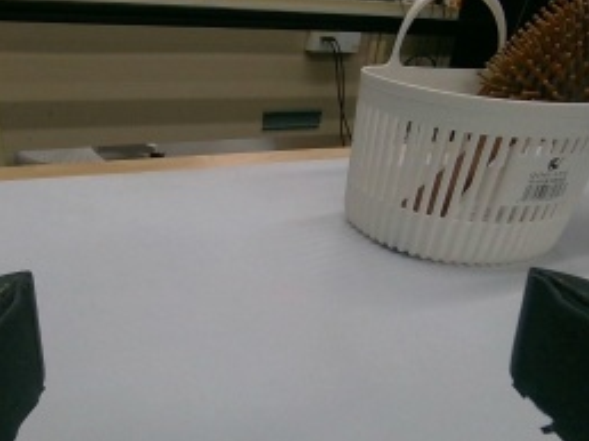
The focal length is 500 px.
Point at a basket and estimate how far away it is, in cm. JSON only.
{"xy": [471, 163], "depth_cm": 27.3}
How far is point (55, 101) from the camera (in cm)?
133.2
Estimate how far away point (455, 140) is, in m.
0.271
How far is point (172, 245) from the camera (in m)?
0.310
